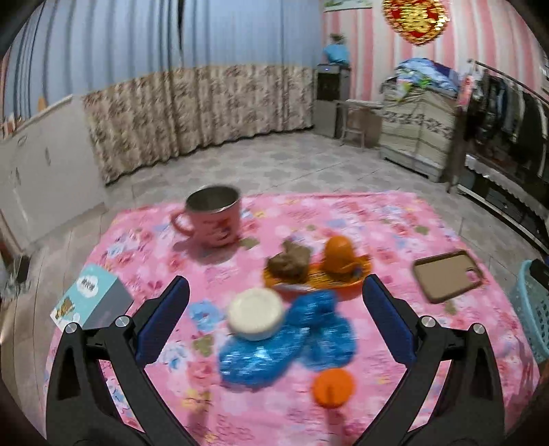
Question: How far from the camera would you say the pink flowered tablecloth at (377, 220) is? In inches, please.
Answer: ~13.7 in

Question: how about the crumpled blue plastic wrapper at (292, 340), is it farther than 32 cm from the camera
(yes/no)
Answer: no

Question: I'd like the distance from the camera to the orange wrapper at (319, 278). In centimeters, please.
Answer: ~25.4 cm

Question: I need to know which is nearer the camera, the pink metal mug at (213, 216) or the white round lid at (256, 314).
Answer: the white round lid

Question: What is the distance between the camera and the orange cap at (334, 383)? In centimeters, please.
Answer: ~13.9 cm

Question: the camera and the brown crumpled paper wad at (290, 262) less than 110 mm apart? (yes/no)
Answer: no

